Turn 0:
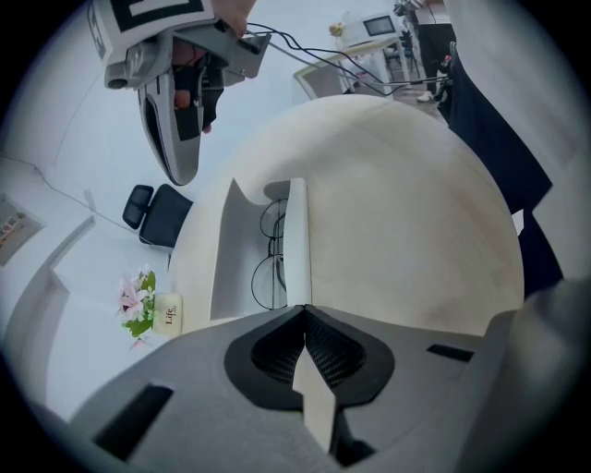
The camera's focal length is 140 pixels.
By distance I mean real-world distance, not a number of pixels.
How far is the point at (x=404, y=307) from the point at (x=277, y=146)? My estimate is 0.342 metres.
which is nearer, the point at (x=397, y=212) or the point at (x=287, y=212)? the point at (x=397, y=212)
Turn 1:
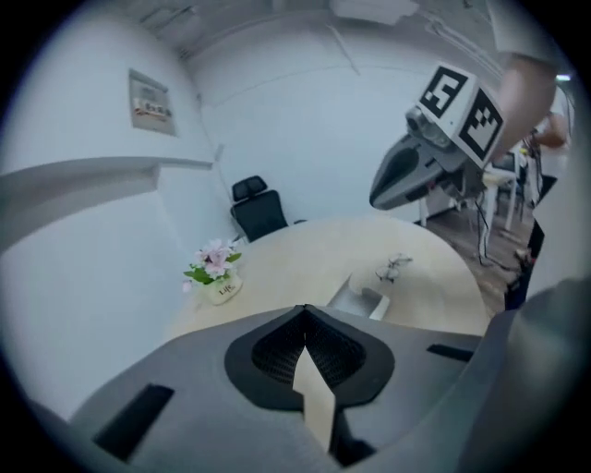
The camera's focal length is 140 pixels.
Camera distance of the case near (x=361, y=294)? 0.271 metres, roughly.
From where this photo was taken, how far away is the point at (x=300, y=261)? About 0.474 metres.
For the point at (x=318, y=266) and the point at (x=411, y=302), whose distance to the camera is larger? Looks like the point at (x=318, y=266).
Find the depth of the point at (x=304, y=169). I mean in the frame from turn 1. Approximately 1.328 metres.
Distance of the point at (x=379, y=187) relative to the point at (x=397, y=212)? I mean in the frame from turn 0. roughly 0.032 metres
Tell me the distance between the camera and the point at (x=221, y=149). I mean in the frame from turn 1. I'd estimate 1.183 metres.
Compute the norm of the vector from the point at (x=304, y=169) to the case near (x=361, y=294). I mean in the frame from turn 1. Around 1.329 metres, point to point.
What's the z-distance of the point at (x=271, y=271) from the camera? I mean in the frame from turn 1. Somewhere near 0.481 metres.
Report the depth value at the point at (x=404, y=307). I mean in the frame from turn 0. It's 0.079 metres away.
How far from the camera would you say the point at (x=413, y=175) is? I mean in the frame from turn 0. 0.104 metres from the camera.
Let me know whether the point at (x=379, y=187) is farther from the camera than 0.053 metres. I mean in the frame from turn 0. Yep.
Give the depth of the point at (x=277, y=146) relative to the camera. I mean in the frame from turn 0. Its depth is about 0.277 metres.
